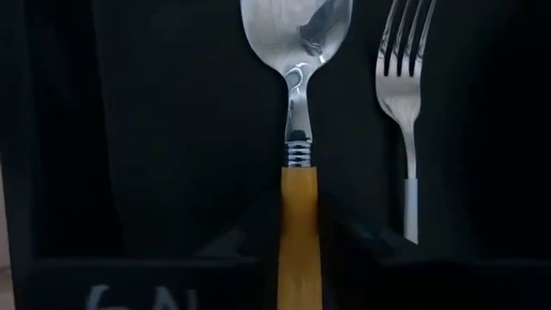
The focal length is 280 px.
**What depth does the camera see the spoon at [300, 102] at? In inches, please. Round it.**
about 4 in

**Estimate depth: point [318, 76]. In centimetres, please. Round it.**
about 11 cm

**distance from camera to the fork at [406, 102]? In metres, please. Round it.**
about 0.11 m

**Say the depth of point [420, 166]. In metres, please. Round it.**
about 0.12 m

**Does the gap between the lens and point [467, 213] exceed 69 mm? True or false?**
true

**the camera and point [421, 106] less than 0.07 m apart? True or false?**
false

